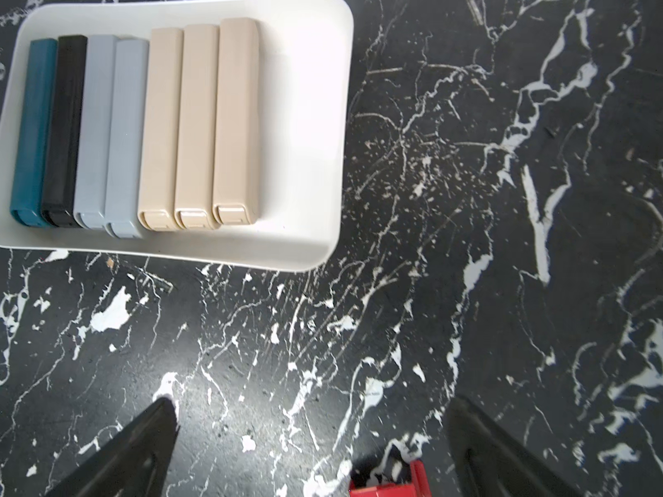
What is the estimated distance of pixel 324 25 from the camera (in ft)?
0.715

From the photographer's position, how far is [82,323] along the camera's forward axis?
22.0 cm

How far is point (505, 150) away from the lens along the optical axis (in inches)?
8.62

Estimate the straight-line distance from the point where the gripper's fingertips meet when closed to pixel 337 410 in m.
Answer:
0.121

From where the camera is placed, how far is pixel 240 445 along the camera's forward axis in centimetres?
20.1

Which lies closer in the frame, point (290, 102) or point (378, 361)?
point (378, 361)

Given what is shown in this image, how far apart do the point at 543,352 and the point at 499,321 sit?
0.033m

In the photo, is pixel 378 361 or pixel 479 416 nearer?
pixel 479 416

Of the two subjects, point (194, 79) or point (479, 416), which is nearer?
point (479, 416)

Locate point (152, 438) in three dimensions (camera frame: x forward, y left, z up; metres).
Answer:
(0.074, 0.050, -0.049)

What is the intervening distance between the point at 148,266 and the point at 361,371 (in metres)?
0.189

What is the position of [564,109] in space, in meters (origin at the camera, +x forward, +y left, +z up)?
(0.220, -0.173, 0.097)

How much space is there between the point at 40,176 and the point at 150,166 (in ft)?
0.312

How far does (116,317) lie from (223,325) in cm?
9.2

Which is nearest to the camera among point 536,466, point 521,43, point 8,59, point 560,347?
point 536,466

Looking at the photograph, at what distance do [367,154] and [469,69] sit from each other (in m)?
0.102

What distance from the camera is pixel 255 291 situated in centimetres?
21.5

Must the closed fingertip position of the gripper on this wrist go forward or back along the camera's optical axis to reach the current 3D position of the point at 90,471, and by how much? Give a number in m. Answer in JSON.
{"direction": "back", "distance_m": 0.036}

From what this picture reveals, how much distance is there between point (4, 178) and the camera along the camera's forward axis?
0.664 ft

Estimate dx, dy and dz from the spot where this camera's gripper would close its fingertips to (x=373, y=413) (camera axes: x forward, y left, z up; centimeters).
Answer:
(10.5, -3.4, -5.8)

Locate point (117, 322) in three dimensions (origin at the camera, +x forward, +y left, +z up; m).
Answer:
(0.218, 0.176, -0.056)

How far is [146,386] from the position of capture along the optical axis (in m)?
0.210

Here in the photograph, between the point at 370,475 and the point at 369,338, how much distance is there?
86mm

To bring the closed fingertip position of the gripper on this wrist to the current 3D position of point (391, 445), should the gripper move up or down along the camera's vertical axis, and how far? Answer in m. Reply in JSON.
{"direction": "down", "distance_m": 0.077}

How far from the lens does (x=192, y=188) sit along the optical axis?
19.4 centimetres

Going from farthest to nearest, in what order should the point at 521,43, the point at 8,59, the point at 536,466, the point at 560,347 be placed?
1. the point at 8,59
2. the point at 521,43
3. the point at 560,347
4. the point at 536,466

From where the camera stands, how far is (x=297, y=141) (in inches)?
9.04
